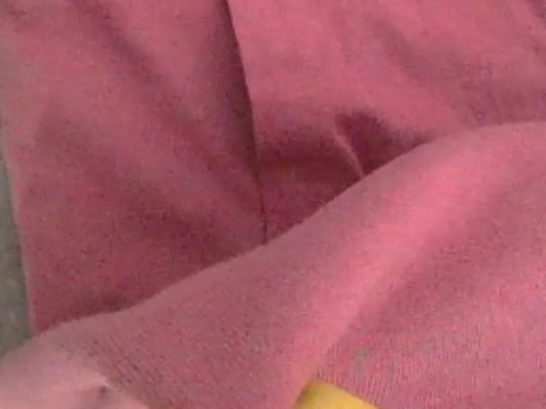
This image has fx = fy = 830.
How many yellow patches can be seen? There is one yellow patch.
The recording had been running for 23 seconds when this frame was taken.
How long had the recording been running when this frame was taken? It had been running for 23 seconds.
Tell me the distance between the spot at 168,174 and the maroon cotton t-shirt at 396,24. approx. 87mm
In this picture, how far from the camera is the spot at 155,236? approx. 229mm
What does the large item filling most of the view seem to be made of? Knitted fabric
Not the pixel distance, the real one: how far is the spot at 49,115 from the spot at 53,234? approx. 31mm
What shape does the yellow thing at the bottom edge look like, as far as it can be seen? Roughly a triangle
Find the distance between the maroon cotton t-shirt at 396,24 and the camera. approx. 257mm
